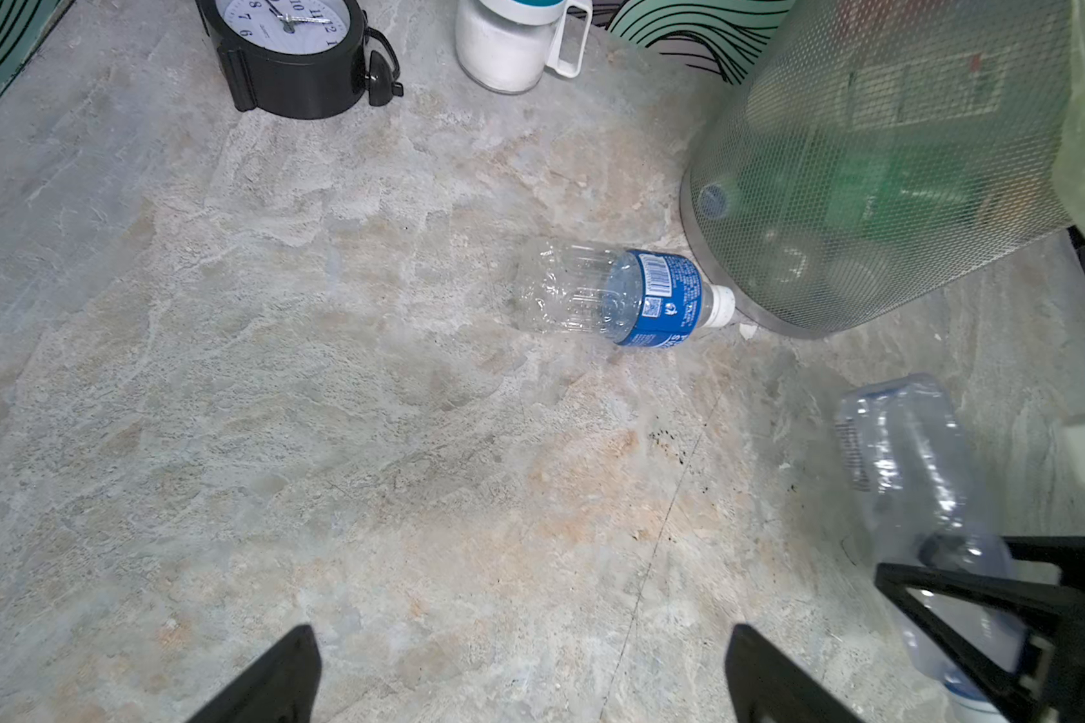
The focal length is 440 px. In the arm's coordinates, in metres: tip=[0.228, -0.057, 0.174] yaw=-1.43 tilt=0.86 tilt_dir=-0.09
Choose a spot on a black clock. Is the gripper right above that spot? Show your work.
Black clock: pixel (289, 42)
Going straight down, the gripper lands at: (441, 599)
Gap right in the image ~ -0.131 m
Gap up in the image ~ 0.339 m
Image right, in the arm's axes = (cos(yaw), sin(yaw)) = (cos(-1.43), sin(-1.43)) = (0.140, -0.990)
Image up, in the arm's axes = (-sin(yaw), cos(yaw)) = (0.990, 0.140)
Move = gap right * image right + gap up * image up = -0.131 * (0.140, -0.990) + 0.339 * (0.990, 0.140) = (0.317, 0.177) m
New position = tip + move = (0.228, -0.057) + (0.317, 0.177) = (0.545, 0.120) m
Length of the move = sqrt(0.317**2 + 0.177**2) = 0.363 m
Lined up (within 0.02 m)? 0.363 >= 0.02, so no
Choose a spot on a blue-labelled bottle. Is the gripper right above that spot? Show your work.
Blue-labelled bottle: pixel (632, 295)
Going straight down, the gripper lands at: (441, 599)
Gap right in the image ~ 0.109 m
Gap up in the image ~ 0.173 m
Image right, in the arm's axes = (cos(yaw), sin(yaw)) = (cos(-1.43), sin(-1.43)) = (0.140, -0.990)
Image up, in the arm's axes = (-sin(yaw), cos(yaw)) = (0.990, 0.140)
Move = gap right * image right + gap up * image up = 0.109 * (0.140, -0.990) + 0.173 * (0.990, 0.140) = (0.187, -0.084) m
New position = tip + move = (0.228, -0.057) + (0.187, -0.084) = (0.415, -0.141) m
Length of the move = sqrt(0.187**2 + (-0.084)**2) = 0.205 m
Lined up (within 0.02 m)? 0.205 >= 0.02, so no
